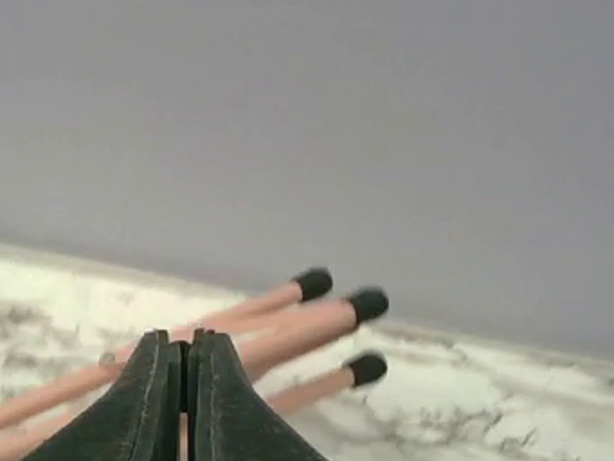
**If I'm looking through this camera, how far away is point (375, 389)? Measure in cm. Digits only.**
52.7

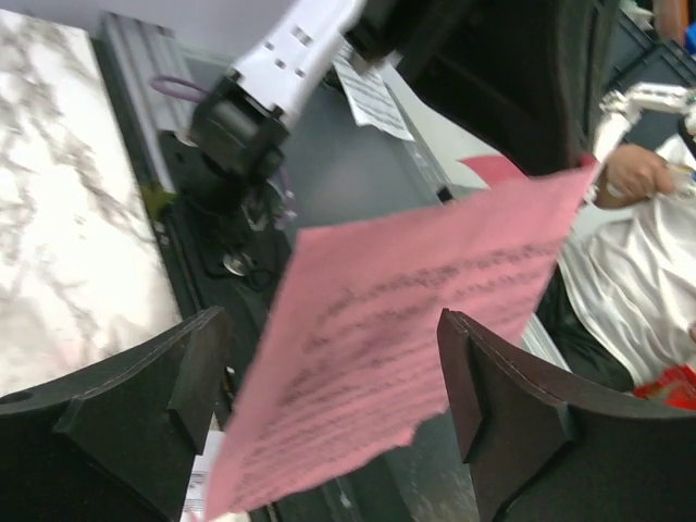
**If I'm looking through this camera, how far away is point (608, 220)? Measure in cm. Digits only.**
117.8

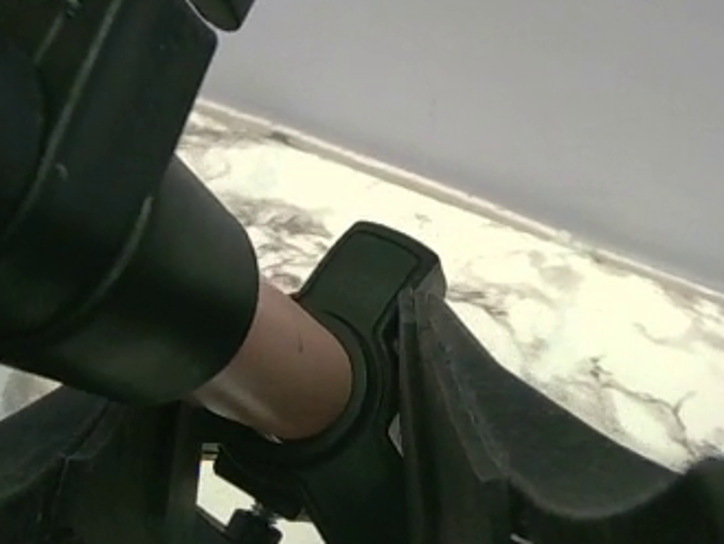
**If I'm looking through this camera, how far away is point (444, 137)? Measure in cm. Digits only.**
62.8

